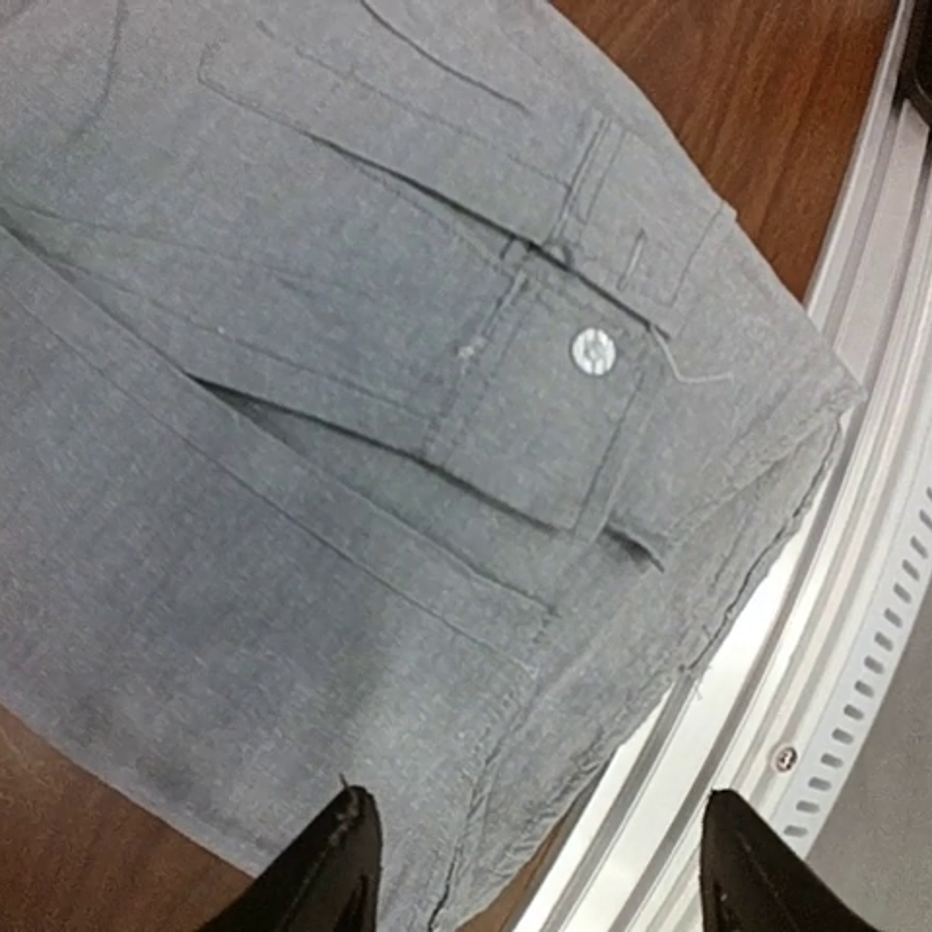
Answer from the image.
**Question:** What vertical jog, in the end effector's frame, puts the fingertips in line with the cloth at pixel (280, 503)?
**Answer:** 23 mm up.

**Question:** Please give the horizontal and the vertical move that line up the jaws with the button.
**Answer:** 14 mm to the right, 50 mm up.

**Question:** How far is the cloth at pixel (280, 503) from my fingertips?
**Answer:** About 93 mm.

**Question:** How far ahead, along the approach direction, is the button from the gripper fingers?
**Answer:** About 111 mm.

